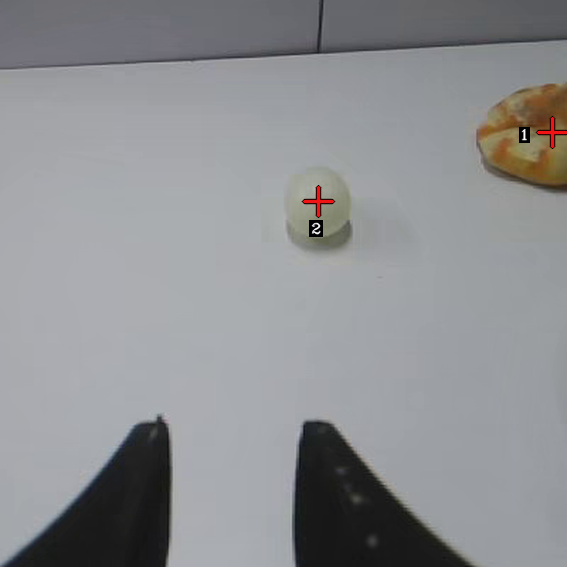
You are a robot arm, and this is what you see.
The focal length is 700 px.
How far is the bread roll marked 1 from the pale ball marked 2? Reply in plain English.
The actual distance between the bread roll marked 1 and the pale ball marked 2 is close to 0.176 m.
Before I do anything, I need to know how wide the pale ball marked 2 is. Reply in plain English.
Edge to edge, the pale ball marked 2 spans 0.042 m.
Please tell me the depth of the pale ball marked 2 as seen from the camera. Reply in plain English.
The camera sees the pale ball marked 2 at a depth of 0.448 m.
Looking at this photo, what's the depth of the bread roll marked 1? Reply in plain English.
The estimated depth of the bread roll marked 1 from the camera is 0.483 m.
